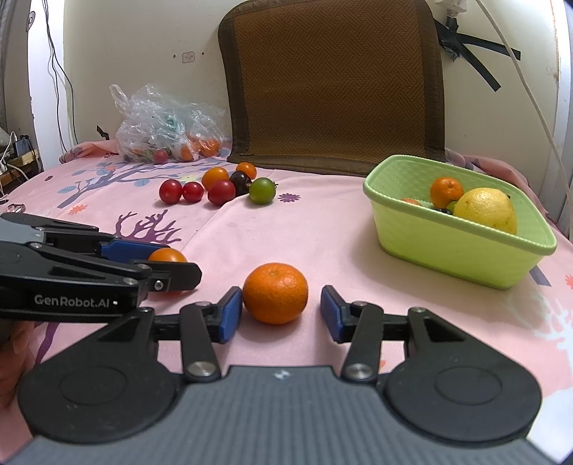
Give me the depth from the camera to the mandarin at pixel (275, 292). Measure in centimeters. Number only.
13.8
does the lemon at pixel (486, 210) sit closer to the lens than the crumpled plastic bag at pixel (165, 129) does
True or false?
True
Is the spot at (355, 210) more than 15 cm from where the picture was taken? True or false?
True
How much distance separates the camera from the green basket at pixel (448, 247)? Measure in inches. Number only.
6.4
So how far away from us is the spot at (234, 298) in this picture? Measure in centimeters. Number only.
13.0
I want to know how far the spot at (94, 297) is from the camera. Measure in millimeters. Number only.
83
